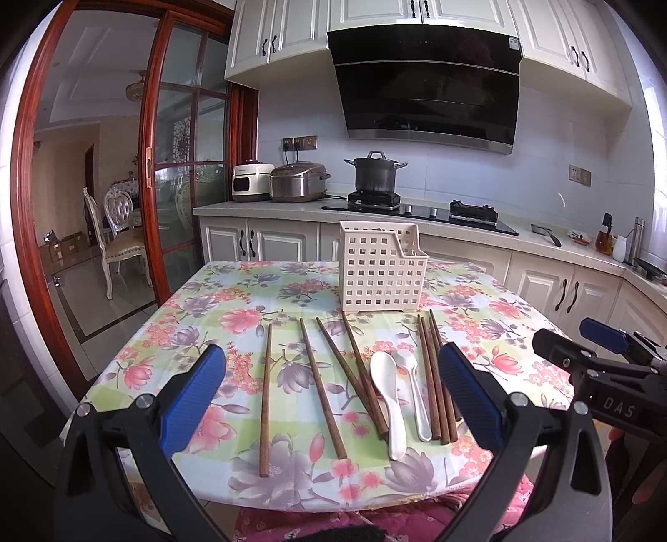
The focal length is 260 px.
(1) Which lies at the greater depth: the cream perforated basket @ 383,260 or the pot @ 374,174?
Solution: the pot
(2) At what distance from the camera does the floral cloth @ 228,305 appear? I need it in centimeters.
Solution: about 45.9 centimeters
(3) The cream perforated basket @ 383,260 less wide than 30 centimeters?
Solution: yes
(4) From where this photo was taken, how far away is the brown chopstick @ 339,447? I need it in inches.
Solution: about 8.0 inches
